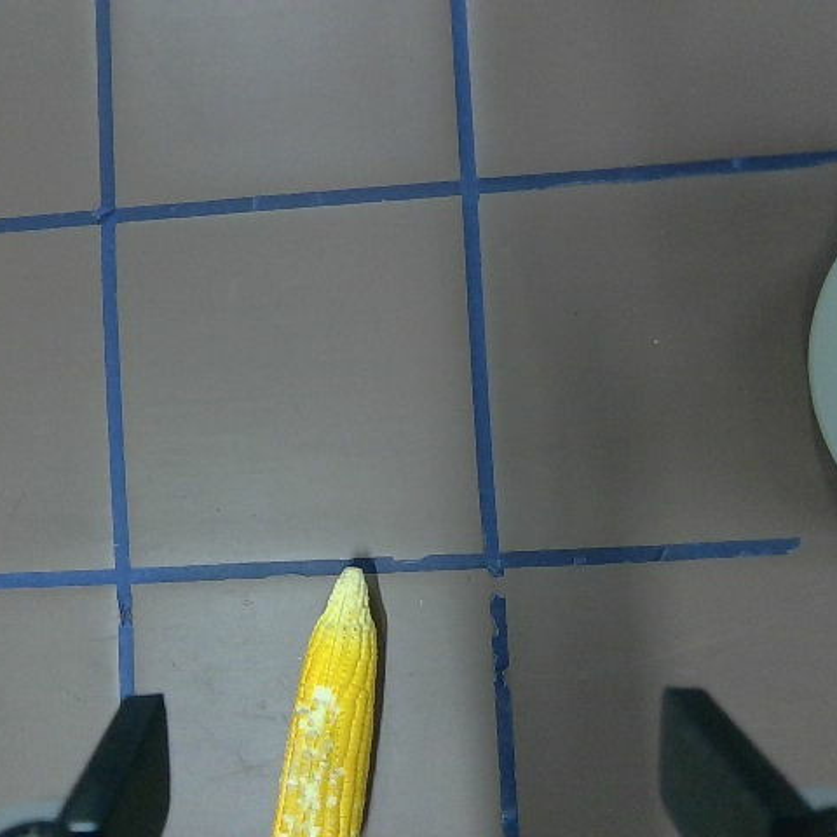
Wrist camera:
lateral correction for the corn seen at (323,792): Left.
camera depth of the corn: 46.7 cm.
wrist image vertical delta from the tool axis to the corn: Down: 18.9 cm.
